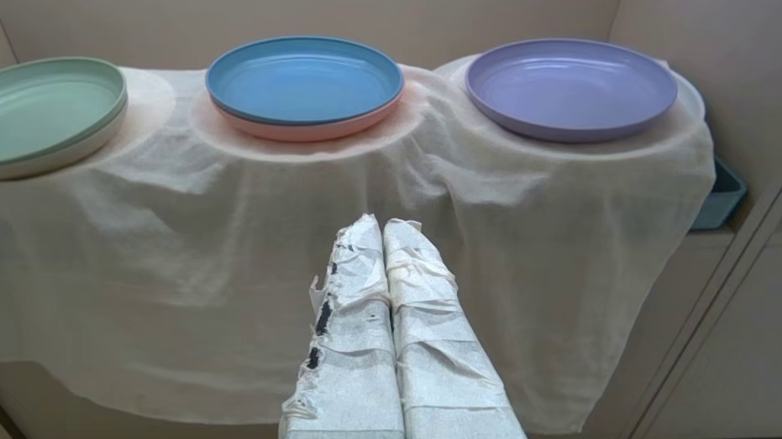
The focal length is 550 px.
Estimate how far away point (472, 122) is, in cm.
51.0
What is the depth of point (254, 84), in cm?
55.4
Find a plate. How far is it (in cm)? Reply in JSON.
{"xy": [570, 86], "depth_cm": 55.4}
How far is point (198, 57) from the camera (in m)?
0.732
